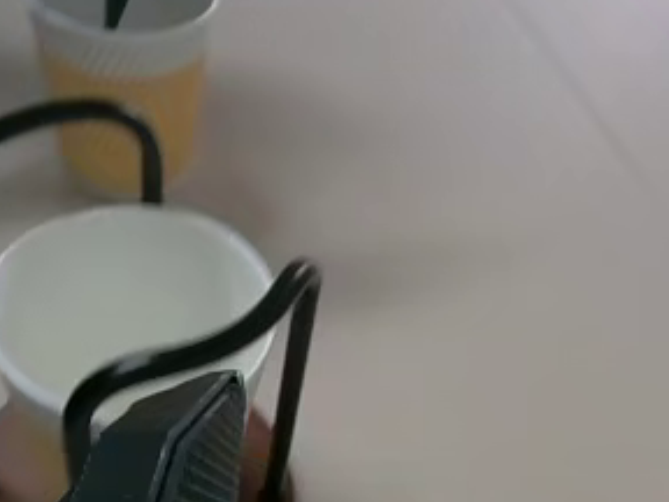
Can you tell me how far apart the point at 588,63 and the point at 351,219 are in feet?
0.711

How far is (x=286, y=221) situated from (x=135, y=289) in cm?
15.4

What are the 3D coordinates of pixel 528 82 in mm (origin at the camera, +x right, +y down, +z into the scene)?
(108, -93, 511)

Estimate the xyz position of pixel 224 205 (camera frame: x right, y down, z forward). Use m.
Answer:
(-0.046, -0.019, 0.395)

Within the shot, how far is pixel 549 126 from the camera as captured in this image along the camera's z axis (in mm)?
483

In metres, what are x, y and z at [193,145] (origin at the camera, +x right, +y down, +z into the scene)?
(-0.062, -0.047, 0.418)

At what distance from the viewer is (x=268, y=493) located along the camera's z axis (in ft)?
0.967

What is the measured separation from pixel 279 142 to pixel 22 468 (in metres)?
0.197

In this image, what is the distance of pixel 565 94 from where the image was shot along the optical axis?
0.507 metres

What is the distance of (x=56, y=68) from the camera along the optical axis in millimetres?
343

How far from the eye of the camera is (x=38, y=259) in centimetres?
23.8

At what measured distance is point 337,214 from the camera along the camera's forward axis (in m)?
0.402

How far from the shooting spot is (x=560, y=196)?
0.442 metres

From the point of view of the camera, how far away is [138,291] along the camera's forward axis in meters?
0.246

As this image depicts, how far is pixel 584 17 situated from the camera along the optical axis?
1.884 feet
